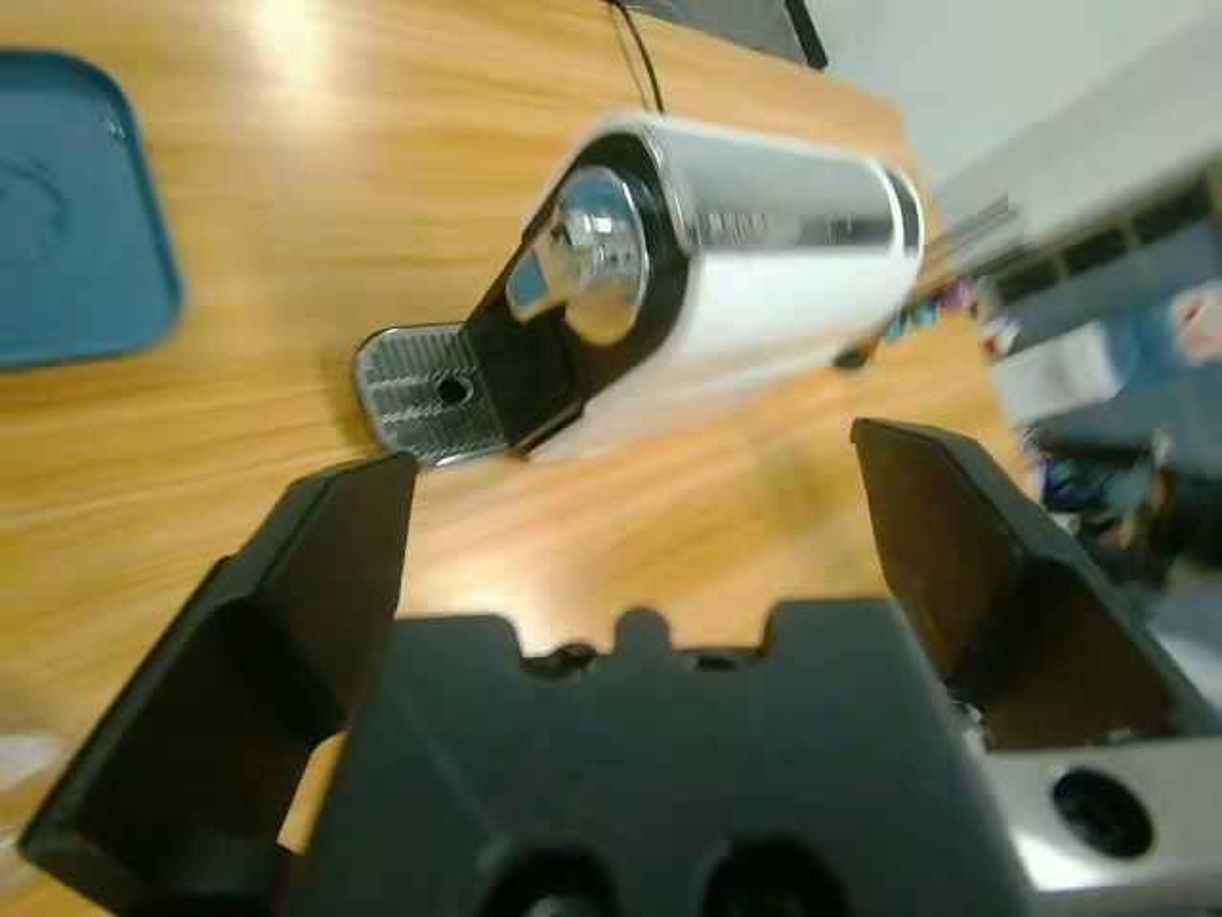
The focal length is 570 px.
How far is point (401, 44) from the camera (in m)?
0.404
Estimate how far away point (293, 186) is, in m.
0.338
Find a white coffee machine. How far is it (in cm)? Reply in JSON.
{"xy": [697, 262], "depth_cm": 20.8}
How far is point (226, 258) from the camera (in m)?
0.309
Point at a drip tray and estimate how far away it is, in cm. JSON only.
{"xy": [422, 390], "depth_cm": 33.1}
